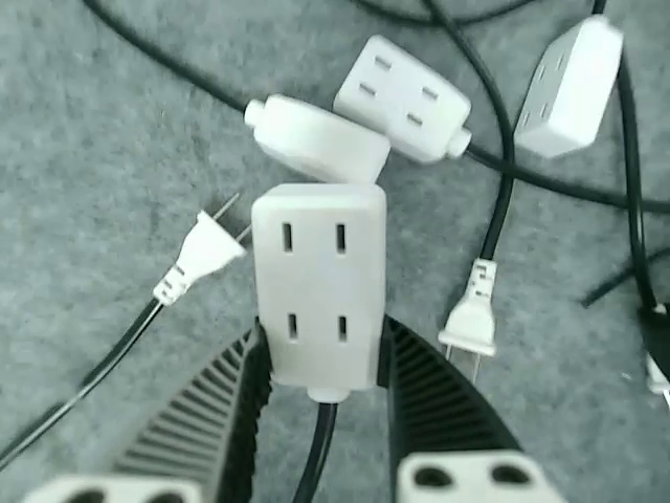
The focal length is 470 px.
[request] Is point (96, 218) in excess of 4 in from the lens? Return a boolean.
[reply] True
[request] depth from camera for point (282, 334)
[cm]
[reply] It's roughly 11.2 cm from the lens.
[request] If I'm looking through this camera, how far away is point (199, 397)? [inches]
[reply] Around 3.7 in.
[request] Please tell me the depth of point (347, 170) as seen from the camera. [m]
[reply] The depth is 0.173 m.
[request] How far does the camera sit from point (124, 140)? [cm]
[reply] Looks like 19.3 cm.
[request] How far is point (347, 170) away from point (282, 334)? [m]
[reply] Around 0.081 m, point to point.
